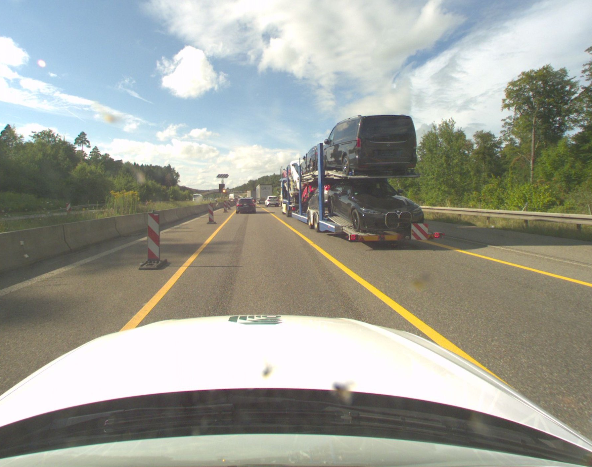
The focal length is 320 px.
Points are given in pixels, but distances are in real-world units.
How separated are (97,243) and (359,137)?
904cm

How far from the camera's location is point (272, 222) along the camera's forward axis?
61.5 ft

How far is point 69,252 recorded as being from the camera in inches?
336

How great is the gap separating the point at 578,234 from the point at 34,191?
218 ft

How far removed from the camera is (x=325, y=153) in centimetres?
1191

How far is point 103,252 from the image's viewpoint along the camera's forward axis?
8662 millimetres

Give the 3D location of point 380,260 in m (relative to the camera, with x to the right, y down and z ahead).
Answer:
(1.86, 0.56, 7.81)

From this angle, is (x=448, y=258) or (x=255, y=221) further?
(x=255, y=221)

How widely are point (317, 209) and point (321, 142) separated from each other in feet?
12.9

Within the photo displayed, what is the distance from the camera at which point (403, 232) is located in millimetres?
9520

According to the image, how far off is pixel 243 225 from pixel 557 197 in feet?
78.4

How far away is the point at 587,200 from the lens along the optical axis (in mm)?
23712

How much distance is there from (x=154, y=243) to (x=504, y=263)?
295 inches

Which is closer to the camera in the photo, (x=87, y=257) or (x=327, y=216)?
(x=87, y=257)

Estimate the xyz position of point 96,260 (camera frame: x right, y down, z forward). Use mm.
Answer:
(-5014, 700, 7538)

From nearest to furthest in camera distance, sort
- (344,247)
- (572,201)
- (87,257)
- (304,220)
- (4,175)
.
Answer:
(87,257)
(344,247)
(304,220)
(572,201)
(4,175)

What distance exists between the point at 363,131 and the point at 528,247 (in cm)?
520

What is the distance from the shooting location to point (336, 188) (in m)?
12.1

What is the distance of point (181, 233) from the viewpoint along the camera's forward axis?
43.8 ft

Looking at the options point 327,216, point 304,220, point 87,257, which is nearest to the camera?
point 87,257

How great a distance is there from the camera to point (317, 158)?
13.5 m

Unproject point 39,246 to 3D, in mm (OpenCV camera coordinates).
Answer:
(-6575, 356, 7454)
